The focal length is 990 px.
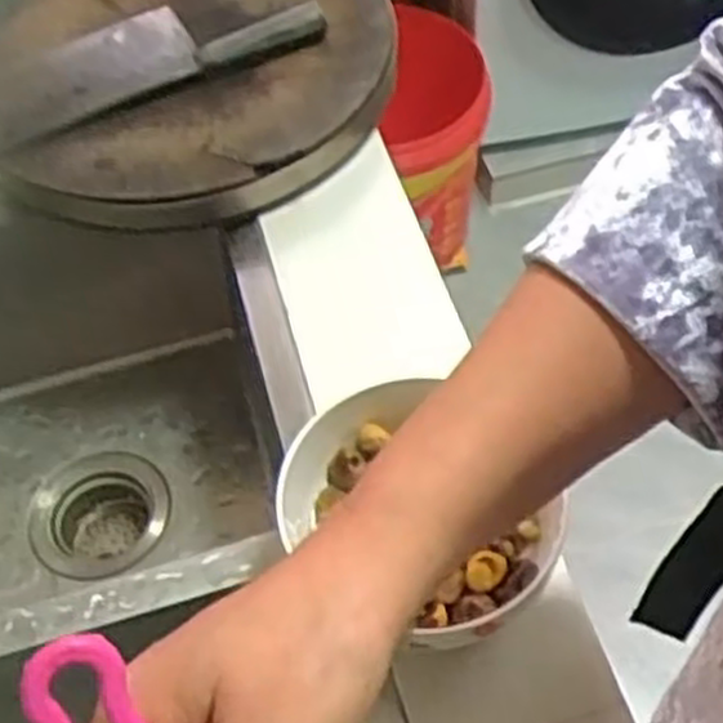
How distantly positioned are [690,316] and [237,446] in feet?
1.82

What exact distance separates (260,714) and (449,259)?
1351mm

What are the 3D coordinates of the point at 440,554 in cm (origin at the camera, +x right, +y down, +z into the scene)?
(2.4, 5.8, 30.0)

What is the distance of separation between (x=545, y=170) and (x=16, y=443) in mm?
1136

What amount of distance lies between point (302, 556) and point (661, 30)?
4.696 ft

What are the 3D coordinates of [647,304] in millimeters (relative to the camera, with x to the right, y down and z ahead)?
(93, -18, 316)

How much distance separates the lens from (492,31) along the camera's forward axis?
4.710 feet

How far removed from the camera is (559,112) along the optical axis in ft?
5.34

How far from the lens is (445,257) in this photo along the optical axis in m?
1.58

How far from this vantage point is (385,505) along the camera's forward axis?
29.9 cm

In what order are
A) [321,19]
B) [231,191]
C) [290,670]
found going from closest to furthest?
[290,670], [231,191], [321,19]

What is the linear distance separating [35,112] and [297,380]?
288 mm

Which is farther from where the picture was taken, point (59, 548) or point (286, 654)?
point (59, 548)

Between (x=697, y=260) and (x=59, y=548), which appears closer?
(x=697, y=260)

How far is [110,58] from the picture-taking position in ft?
2.45

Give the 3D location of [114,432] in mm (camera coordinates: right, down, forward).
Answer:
(-206, 59, 845)

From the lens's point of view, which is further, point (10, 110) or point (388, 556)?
point (10, 110)

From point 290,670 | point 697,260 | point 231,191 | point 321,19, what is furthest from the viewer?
point 321,19

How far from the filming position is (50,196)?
2.328 feet

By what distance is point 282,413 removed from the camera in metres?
0.64

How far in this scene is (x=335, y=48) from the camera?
29.76 inches

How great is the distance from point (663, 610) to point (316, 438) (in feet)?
2.65

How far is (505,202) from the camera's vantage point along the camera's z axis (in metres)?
1.74
